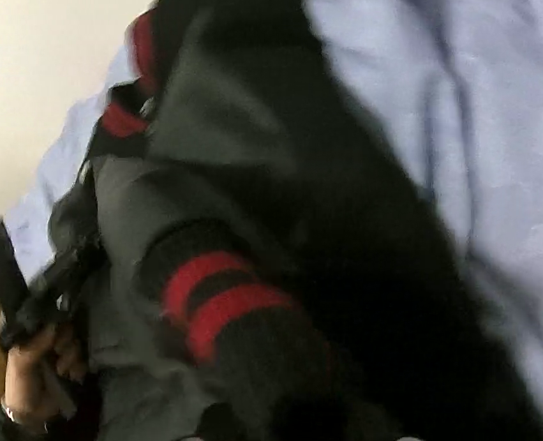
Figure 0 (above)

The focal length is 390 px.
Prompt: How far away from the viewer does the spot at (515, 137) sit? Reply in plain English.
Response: It's 4.4 inches away.

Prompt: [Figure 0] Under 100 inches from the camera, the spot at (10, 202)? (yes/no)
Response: Yes.

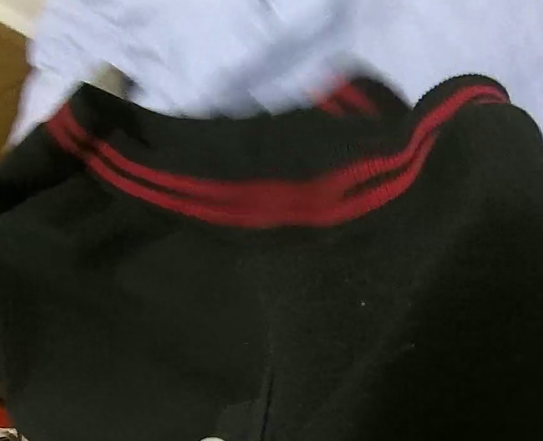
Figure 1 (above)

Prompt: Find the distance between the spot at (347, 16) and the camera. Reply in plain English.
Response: 14.1 inches from the camera.

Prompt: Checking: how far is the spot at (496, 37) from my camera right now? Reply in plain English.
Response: Close to 10.1 inches.

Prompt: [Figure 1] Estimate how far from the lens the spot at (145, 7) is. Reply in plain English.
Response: Around 21.8 inches.

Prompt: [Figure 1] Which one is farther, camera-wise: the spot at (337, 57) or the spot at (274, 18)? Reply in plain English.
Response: The spot at (274, 18) is further away.

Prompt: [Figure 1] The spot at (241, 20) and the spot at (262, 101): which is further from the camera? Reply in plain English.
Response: The spot at (241, 20), I'd say.

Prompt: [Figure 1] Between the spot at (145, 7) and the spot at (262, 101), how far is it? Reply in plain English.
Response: Around 14.1 inches, point to point.

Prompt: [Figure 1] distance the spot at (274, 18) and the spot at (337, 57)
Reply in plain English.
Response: Straight line: 5.1 inches.

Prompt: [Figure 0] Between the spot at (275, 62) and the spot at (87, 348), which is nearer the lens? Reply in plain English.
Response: The spot at (275, 62), it seems.

